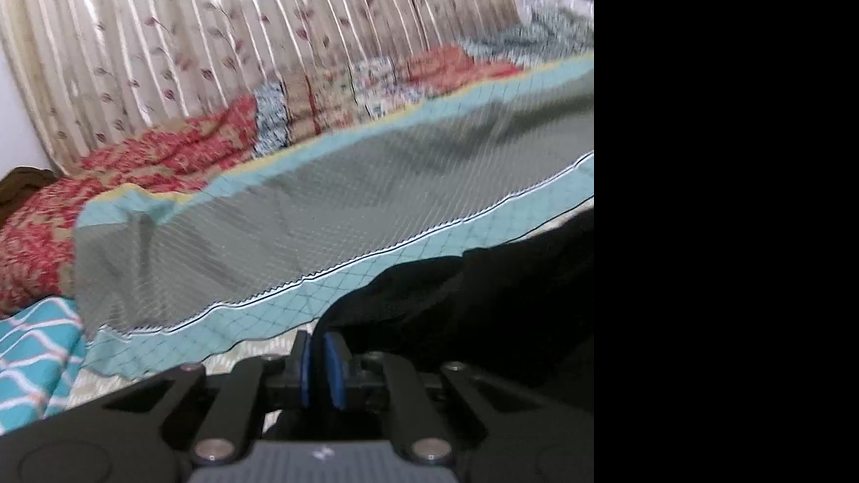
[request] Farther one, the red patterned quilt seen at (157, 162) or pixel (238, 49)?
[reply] Pixel (238, 49) is deeper.
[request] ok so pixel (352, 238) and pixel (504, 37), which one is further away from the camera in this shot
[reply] Pixel (504, 37) is the farther one.
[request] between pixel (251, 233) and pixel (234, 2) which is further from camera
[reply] Pixel (234, 2), it's more distant.
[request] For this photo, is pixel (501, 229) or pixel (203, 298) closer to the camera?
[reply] The closer one is pixel (501, 229).
